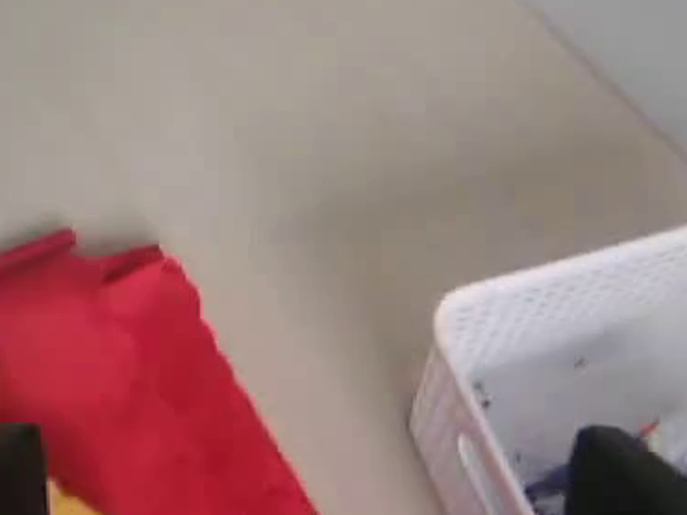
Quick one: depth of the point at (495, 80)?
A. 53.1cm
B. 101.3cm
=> A
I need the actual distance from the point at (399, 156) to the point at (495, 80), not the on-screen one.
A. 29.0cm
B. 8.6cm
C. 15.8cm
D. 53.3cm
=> B
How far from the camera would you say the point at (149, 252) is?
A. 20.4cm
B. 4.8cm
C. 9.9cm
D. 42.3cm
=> D
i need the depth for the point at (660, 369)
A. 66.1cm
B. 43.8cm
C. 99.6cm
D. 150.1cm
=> B
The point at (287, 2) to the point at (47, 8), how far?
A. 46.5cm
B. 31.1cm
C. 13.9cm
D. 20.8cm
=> C
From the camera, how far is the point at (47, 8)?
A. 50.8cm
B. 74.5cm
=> A
